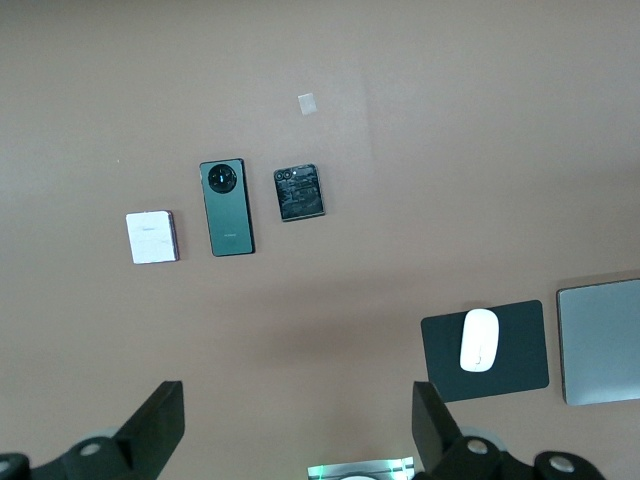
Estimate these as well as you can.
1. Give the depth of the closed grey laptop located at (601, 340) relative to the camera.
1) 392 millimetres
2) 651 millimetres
2) 651 millimetres
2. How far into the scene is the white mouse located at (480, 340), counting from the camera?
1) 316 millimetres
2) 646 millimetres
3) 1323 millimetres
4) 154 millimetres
2) 646 millimetres
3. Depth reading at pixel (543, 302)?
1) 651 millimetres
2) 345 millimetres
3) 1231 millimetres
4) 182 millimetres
1) 651 millimetres
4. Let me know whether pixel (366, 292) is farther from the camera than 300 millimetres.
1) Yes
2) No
1) Yes
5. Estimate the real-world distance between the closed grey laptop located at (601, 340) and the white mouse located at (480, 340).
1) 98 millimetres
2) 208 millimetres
2) 208 millimetres
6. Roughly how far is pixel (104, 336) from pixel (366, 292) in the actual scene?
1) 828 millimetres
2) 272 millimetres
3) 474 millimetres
3) 474 millimetres
